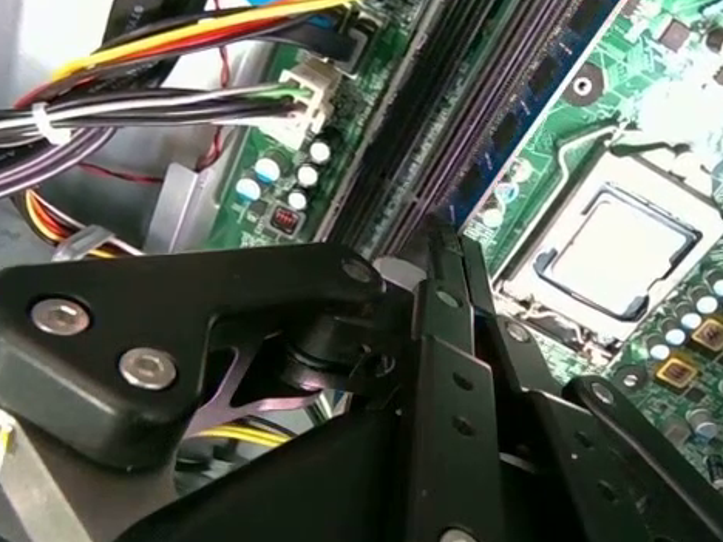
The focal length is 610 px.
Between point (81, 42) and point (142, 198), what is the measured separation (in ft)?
0.177

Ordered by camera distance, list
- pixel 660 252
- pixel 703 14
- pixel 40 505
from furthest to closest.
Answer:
pixel 660 252
pixel 703 14
pixel 40 505

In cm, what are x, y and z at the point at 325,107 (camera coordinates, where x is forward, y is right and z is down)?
(17.2, -1.0, -4.5)

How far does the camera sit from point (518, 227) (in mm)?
192

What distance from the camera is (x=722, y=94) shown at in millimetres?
164

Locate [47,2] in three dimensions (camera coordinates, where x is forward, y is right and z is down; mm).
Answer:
(204, -100, -86)

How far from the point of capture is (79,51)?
0.689ft

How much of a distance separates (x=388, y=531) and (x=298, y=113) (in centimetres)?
12.4

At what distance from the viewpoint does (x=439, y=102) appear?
176 millimetres

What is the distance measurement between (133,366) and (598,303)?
16.1cm

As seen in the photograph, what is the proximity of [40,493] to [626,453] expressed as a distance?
0.090 meters

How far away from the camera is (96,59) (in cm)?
13.8

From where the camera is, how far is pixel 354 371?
0.111m

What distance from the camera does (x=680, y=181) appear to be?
0.174 metres

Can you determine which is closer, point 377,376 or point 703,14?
point 377,376

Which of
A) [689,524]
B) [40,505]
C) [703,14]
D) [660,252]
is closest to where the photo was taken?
[40,505]

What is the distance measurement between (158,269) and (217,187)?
0.128 meters

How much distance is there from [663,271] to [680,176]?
0.099 ft

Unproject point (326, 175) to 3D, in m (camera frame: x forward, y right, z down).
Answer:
(0.191, -0.011, -0.029)

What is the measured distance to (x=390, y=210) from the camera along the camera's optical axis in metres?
0.194

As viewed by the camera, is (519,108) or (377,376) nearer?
(377,376)

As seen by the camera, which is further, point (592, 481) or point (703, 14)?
point (703, 14)

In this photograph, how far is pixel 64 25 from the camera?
207 mm
